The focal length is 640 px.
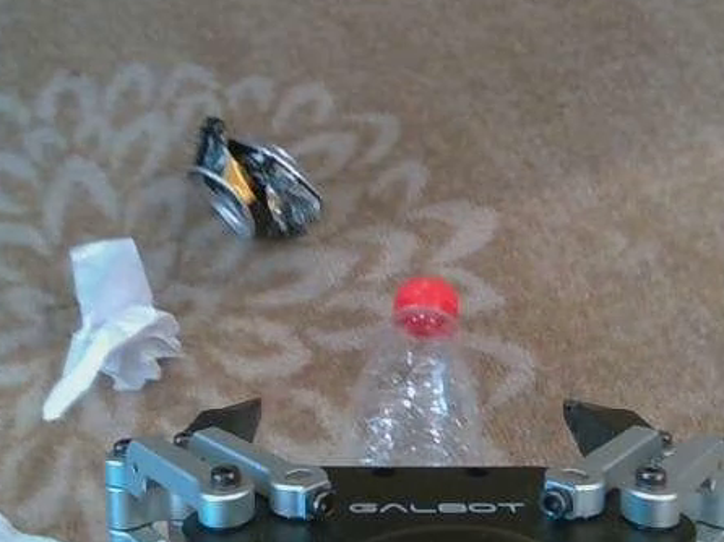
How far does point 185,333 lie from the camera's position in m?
0.344

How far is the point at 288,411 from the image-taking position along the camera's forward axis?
1.049 feet

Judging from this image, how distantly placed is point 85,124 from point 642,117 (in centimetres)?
38.3

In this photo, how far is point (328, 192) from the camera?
0.399 metres

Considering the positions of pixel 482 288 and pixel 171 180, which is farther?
pixel 171 180

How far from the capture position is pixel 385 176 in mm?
405

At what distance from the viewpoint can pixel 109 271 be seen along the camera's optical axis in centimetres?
32.1

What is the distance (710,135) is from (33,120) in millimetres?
462

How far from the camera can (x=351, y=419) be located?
318 millimetres

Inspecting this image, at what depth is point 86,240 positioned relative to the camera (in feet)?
1.240

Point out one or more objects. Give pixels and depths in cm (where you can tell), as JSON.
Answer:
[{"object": "red cap", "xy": [427, 301]}, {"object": "crushed dark scrap", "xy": [257, 185], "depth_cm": 34.1}, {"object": "crumpled white tissue", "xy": [112, 328], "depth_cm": 30.2}]

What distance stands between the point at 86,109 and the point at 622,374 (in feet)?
1.252

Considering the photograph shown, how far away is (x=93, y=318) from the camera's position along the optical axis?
309mm

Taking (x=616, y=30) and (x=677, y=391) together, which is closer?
(x=677, y=391)

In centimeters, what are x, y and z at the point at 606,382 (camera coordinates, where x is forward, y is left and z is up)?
(32.7, -12.8, -5.8)

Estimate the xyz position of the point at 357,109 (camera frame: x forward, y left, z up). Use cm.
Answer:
(43.9, 0.3, 11.2)

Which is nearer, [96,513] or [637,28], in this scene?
[96,513]

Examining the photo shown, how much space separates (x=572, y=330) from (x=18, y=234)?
0.325 m
